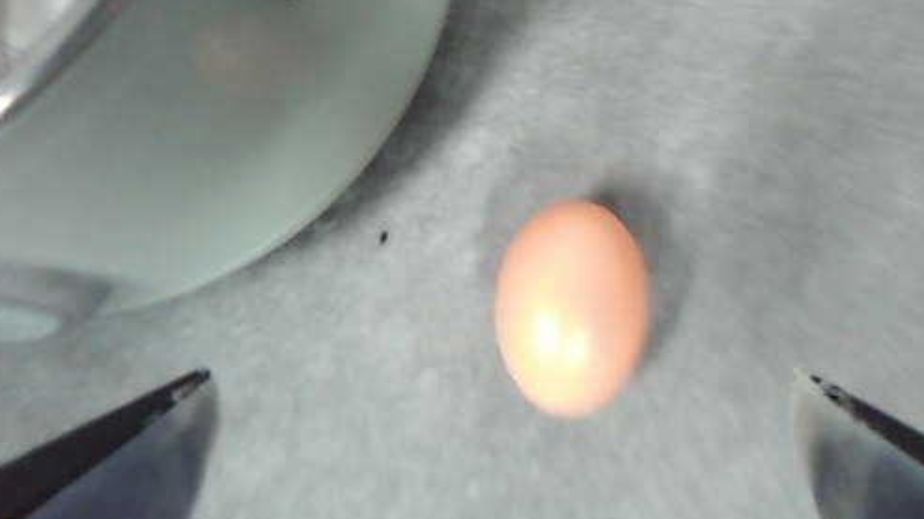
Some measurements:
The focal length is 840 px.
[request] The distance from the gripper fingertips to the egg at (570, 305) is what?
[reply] ~9.0 cm
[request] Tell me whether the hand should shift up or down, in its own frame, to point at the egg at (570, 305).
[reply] down
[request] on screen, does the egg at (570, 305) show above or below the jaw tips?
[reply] above
